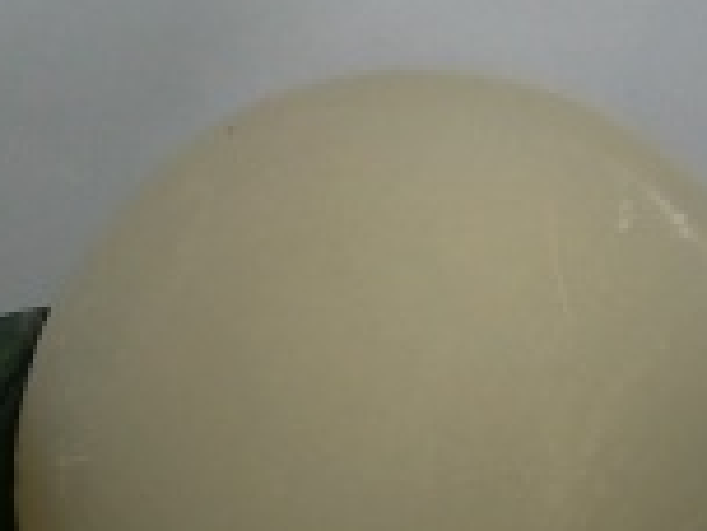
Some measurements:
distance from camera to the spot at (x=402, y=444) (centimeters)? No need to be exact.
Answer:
~7 cm
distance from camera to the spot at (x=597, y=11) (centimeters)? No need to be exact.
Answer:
~12 cm
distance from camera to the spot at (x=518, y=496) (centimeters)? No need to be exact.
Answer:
~7 cm
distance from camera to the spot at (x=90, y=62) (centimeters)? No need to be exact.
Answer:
~12 cm
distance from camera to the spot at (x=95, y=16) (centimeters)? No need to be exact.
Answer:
~12 cm
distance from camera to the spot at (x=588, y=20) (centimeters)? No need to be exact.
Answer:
~12 cm
